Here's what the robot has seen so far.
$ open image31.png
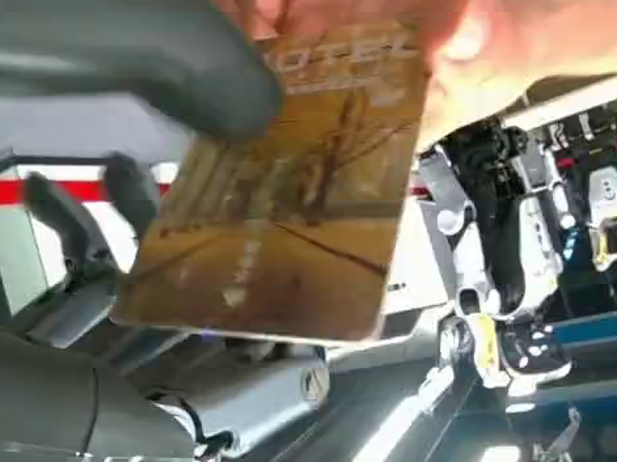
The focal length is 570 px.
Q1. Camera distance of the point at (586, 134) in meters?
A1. 4.37

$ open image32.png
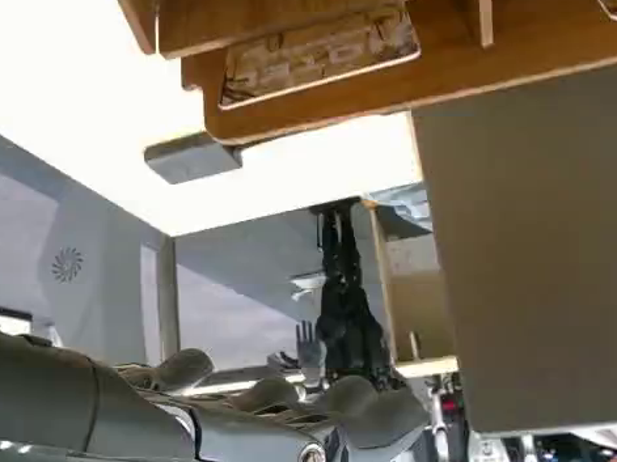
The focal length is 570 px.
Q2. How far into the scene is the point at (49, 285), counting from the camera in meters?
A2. 1.47

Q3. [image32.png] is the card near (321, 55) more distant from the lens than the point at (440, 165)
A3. No

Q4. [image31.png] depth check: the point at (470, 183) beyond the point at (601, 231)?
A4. No

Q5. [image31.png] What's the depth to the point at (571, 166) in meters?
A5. 4.49

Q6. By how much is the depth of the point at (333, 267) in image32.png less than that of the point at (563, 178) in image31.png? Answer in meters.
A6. 2.18

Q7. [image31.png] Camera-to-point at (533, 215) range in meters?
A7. 2.09

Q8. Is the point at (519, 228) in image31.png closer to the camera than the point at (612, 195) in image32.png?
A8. No

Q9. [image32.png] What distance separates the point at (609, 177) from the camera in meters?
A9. 0.29

